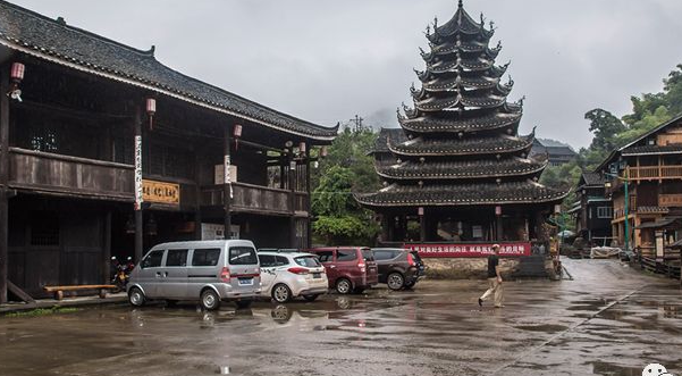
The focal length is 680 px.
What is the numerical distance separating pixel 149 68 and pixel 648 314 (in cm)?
1765

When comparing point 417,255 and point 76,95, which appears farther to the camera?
point 417,255

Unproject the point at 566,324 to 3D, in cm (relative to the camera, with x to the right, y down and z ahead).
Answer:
(455, 274, 1376)

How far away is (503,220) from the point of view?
132 ft

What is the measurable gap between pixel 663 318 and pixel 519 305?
4.60m

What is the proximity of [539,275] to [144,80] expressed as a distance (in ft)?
77.0

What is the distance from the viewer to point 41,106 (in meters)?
19.2

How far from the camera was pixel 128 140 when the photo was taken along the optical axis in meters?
22.0

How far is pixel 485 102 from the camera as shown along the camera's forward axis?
41.7m

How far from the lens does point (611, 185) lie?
197 ft

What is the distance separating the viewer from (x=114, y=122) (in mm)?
21288

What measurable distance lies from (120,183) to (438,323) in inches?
412

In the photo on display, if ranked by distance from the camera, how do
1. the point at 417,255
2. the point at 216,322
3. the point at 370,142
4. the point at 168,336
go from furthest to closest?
the point at 370,142 > the point at 417,255 > the point at 216,322 > the point at 168,336

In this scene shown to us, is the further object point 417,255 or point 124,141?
point 417,255

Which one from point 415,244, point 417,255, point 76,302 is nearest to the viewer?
point 76,302

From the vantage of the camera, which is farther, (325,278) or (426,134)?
(426,134)

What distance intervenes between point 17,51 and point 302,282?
29.7ft

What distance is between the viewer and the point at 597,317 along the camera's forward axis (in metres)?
15.3

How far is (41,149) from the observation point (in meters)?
19.5

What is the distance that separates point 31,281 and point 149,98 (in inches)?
237

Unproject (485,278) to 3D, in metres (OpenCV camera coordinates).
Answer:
(7.58, 4.77, 35.88)

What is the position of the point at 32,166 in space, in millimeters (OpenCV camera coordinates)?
(-7663, -539, 17040)

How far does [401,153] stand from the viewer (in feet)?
134
